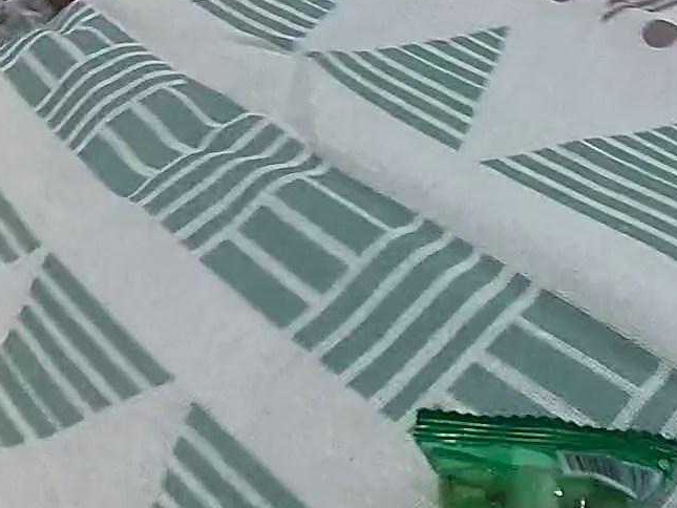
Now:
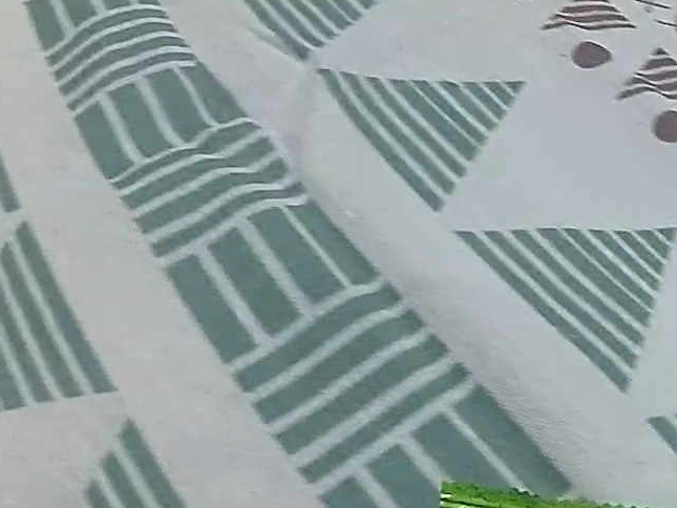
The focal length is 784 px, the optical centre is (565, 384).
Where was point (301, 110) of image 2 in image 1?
[301, 93]
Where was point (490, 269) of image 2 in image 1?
[524, 187]
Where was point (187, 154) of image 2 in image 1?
[197, 157]
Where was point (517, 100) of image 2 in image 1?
[506, 42]
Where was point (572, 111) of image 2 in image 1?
[562, 40]
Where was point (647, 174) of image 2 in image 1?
[650, 78]
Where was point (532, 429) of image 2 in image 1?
[607, 318]
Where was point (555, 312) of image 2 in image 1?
[599, 210]
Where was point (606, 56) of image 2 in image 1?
out of view
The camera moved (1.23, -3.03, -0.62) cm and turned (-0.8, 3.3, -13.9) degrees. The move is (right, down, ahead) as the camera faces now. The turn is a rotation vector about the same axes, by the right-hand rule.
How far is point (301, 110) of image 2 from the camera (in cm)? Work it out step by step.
In image 1: (301, 93)
Lens distortion: too large to triangulate
Depth by eye ~ 24.5 cm
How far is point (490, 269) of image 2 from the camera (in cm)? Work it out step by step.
In image 1: (524, 187)
Lens distortion: small
Corrected for the turn = (524, 187) rotated by (0.8, -3.3, 13.9) degrees = (529, 165)
Shift in y = 165 - 269 = -104 px
Pixels from centre = 165 - 384 = -219 px
Depth = (focal length * move down - pixels from centre * move ahead) / shift = (784 * (-3.03) - (-219) * (-0.62)) / (-104) = (-2375.52 - 135.78) / (-104) = -2511.3 / (-104) = 24.1 cm
